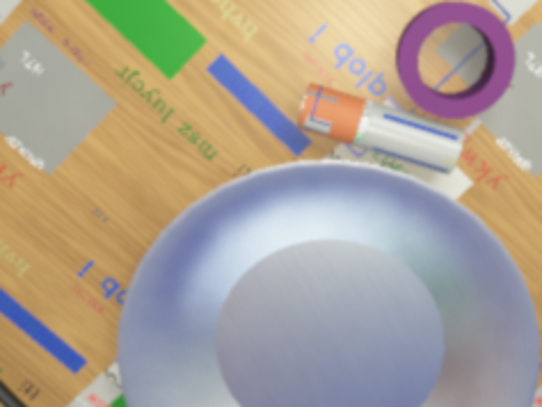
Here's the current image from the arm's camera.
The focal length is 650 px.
Which is closer to the camera if you compare the plate @ <328, 337> and the battery @ <380, 129>?
Options: the battery | the plate
the battery
hey which is further back, the spot at <232, 344> or the spot at <287, 170>
Options: the spot at <232, 344> | the spot at <287, 170>
the spot at <232, 344>
What's the camera-distance offset of the spot at <81, 355> beyond the spot at <378, 225>?
Options: 14.3 cm | 5.0 cm | 8.5 cm | 24.2 cm
5.0 cm
From where this photo was taken, how far away is the spot at <204, 126>?
Options: 46.1 cm | 29.9 cm | 19.4 cm
29.9 cm
How far away does the spot at <248, 268> sit from the point where this was shot?
Options: 31.4 cm | 66.8 cm | 141.8 cm
31.4 cm
How far into the scene is the spot at <40, 270>, counting from the camera?
Options: 33.2 cm | 65.0 cm
33.2 cm
How far is it from the battery @ <380, 129> over to the plate @ <328, 337>?
Options: 16.2 cm | 11.0 cm | 35.4 cm | 24.0 cm
11.0 cm
